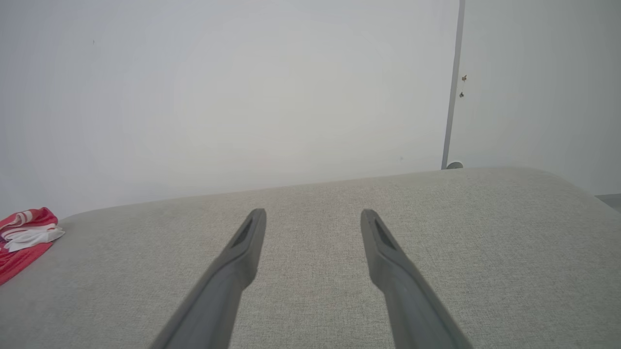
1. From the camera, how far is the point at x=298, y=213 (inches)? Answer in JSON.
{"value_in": 14.5}
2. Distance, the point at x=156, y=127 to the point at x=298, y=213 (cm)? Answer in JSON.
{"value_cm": 46.8}
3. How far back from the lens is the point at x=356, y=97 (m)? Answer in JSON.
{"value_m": 0.536}
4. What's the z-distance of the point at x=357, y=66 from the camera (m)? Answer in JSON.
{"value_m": 0.508}
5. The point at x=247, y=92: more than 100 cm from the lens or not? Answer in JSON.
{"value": false}
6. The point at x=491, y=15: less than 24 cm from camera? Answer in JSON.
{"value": false}
